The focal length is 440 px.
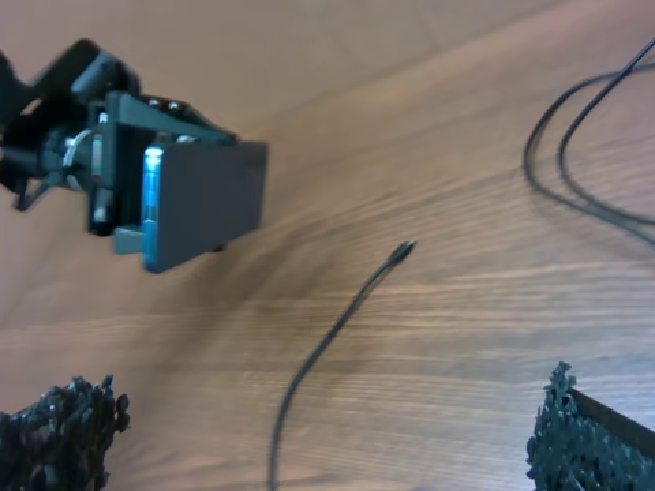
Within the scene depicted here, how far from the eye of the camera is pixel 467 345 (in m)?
0.337

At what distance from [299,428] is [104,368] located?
0.345 m

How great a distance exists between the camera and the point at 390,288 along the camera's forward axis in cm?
40.9

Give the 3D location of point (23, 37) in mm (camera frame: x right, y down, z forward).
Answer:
(-531, -364, 766)

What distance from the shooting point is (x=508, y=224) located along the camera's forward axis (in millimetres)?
382

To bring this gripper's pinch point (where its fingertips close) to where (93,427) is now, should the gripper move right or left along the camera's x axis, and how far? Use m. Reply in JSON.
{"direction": "left", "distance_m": 0.046}

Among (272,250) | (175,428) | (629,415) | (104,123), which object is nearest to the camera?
(629,415)

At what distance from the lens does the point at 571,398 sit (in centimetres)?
8.3

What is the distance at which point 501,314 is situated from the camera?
13.29 inches

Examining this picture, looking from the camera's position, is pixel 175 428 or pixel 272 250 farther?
pixel 272 250

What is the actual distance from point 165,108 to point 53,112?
11.8 cm

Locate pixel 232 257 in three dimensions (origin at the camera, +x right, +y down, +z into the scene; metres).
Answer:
(-0.124, 0.015, 0.579)

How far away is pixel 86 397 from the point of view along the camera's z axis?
0.281ft

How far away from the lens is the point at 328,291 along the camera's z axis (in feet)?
1.477

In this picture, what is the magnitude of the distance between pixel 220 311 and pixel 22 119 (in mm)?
275

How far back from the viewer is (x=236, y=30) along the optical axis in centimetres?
66.2

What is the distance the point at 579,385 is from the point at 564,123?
0.829ft

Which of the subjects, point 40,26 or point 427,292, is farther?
point 40,26

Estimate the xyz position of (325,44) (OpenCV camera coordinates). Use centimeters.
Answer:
(-0.3, -29.6, 64.7)

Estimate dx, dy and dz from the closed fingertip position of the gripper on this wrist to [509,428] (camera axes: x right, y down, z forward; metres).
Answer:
(0.119, 0.086, 0.194)

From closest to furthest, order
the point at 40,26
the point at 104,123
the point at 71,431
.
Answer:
the point at 71,431 → the point at 104,123 → the point at 40,26

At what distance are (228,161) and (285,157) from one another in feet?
1.167

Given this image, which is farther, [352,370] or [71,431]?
[352,370]

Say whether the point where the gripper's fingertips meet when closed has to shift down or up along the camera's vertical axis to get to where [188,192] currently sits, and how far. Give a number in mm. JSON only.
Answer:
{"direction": "up", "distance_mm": 67}

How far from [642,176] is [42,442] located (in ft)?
1.336

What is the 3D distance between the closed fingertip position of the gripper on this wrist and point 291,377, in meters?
0.327

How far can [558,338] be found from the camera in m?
0.305
